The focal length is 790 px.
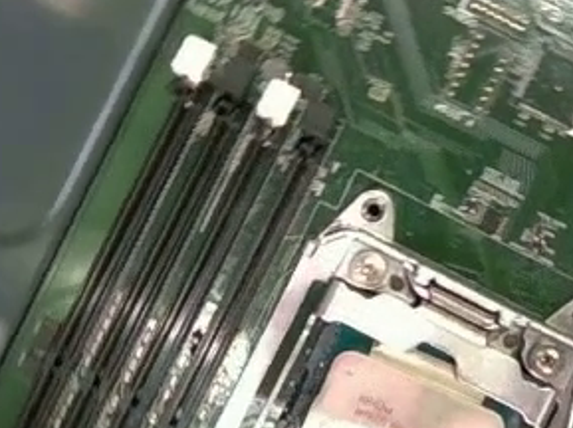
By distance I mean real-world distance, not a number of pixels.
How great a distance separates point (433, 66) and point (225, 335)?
0.081 m

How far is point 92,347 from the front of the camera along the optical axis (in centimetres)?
19.4

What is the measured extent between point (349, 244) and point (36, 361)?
0.080 meters

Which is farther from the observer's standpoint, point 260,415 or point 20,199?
point 260,415

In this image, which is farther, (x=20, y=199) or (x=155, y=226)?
(x=155, y=226)

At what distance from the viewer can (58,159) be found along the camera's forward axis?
176 millimetres

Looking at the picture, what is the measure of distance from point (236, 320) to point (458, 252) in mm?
55

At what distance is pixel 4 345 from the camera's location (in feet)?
0.650

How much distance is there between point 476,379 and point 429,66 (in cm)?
7.4

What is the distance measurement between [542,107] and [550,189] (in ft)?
0.064

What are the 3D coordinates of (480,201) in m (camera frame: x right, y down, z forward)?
(0.046, -0.003, 0.183)

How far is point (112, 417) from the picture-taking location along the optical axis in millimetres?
195

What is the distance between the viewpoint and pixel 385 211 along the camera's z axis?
18.5 cm

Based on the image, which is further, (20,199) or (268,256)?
(268,256)

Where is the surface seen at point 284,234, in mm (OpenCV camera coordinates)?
(0, 5, 188)

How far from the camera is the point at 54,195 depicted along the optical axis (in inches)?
7.23

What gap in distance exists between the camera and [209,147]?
0.186 metres

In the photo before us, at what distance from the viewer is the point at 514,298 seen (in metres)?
0.183

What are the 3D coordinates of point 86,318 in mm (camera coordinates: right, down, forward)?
(-47, 25, 194)

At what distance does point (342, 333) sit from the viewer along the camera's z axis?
0.603ft

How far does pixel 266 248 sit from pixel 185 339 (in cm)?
2.9
